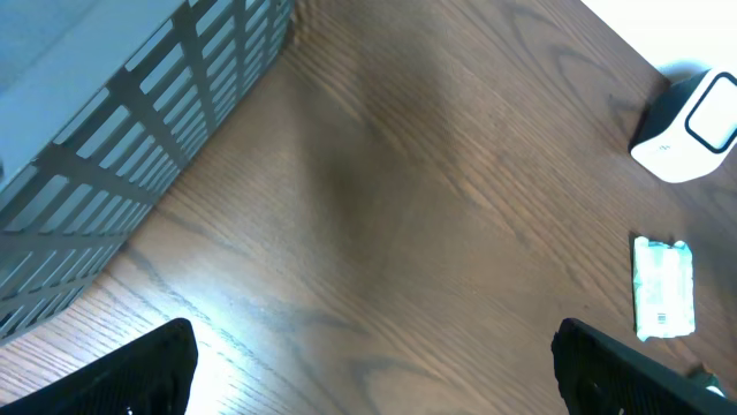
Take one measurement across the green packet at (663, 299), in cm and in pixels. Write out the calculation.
Actual span ≈ 12.2 cm
Edge pixels: (661, 242), (665, 337)
Span in the image = √((665 - 661)² + (337 - 242)²) = 95 px
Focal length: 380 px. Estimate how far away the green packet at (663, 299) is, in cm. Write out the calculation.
Distance = focal length · actual span / span in the image = 380 · 12.2 / 95 = 48.8 cm
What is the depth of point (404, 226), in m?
0.406
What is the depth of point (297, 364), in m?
0.361
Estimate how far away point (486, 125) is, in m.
0.449
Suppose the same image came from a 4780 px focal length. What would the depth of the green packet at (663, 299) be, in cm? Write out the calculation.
Distance = focal length · actual span / span in the image = 4780 · 12.2 / 95 = 613.9 cm
